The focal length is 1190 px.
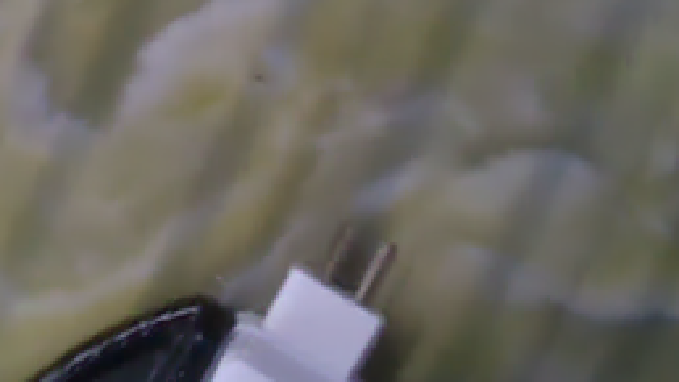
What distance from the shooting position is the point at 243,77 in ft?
1.050

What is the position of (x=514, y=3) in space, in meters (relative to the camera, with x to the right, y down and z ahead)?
(0.047, -0.050, 0.319)

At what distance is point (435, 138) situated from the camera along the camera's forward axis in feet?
1.058

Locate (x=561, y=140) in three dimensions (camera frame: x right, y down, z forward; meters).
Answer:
(0.060, -0.014, 0.323)

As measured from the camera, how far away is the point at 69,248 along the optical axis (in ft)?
1.064

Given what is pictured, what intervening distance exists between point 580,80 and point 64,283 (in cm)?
15.1

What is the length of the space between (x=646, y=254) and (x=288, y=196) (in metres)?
0.098

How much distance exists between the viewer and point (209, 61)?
32.0cm

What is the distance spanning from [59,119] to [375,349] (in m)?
0.107

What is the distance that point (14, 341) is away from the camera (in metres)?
0.326

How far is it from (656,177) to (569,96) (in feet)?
0.105

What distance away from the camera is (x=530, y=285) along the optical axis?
0.327m

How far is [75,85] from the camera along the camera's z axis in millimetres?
319

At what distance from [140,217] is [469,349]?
0.097 meters

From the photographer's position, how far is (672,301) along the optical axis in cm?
32.8

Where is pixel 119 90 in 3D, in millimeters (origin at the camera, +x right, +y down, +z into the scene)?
(-60, -27, 320)

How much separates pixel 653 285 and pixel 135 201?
0.142 meters

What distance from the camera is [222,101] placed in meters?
0.321
